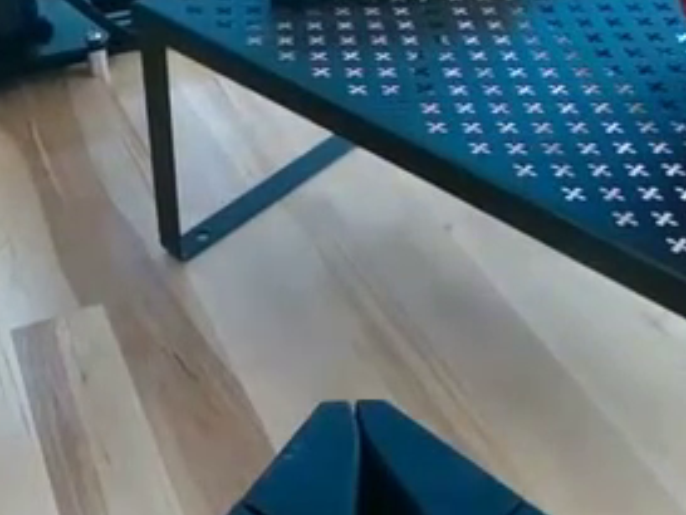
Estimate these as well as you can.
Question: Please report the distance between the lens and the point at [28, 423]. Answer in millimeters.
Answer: approximately 335 mm

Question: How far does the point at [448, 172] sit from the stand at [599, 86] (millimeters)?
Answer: approximately 71 mm

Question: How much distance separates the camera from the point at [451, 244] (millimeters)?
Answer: approximately 429 mm

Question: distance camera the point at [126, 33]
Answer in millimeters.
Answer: approximately 547 mm

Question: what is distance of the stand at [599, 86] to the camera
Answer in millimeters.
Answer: approximately 286 mm

